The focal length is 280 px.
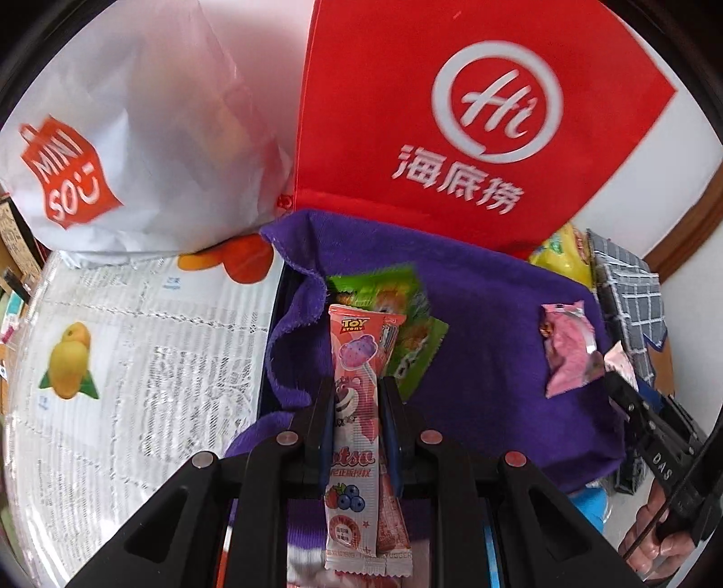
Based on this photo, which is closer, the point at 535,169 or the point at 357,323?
the point at 357,323

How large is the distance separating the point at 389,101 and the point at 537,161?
0.107 metres

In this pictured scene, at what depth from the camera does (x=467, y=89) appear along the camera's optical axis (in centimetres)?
10.8

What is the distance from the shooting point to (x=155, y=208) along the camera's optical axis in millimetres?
132

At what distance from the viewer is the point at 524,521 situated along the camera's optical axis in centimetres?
4.0

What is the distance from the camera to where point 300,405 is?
0.134 m

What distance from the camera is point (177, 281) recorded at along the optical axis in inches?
7.18

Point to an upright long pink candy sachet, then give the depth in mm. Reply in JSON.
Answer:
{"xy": [354, 398], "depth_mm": 102}

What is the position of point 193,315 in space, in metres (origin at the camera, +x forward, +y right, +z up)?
(0.174, -0.117, -0.001)

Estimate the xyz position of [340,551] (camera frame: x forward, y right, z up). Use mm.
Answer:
(71, -6, -82)

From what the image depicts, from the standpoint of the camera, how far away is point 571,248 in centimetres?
25.4

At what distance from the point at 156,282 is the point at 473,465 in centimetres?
23.2

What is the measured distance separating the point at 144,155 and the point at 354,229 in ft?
0.500

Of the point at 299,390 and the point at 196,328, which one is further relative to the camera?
the point at 196,328

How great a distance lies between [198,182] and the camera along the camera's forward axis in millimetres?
140

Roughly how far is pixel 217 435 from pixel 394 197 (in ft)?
0.652

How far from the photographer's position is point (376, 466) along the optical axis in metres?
0.085

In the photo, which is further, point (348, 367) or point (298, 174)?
point (298, 174)
